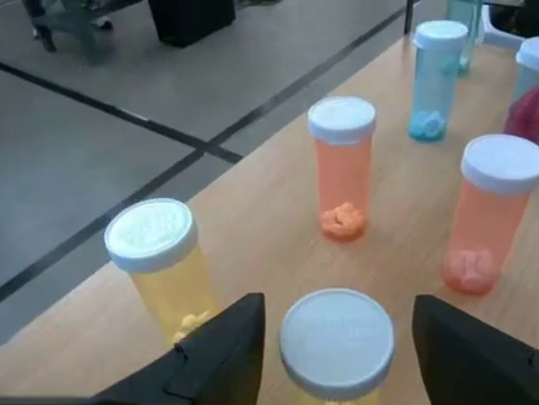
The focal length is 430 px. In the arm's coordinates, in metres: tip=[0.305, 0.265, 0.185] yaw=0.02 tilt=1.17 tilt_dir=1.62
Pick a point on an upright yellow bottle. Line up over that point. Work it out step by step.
Upright yellow bottle: at (336, 376)
Going straight down, the gripper lands at: (348, 315)
Error right in the image ≈ -0.003 m
Error up in the image ≈ -0.021 m
Image right, in the arm's axes = (cos(yaw), sin(yaw)) = (cos(0.02), sin(0.02)) = (1.000, 0.020)
Image up, in the arm's axes = (-sin(yaw), cos(yaw)) = (-0.020, 1.000)
Move = error right × image right + error up × image up = -0.003 × (1.000, 0.020) + (-0.021) × (-0.020, 1.000) = (-0.003, -0.021) m
Goal = tip + move = (0.305, 0.265) + (-0.003, -0.021) = (0.302, 0.244) m
Distance to move = √((-0.003)² + (-0.021)²) = 0.021 m
Lined up before the move (within 0.02 m)? 0.021 ≥ 0.02, so no
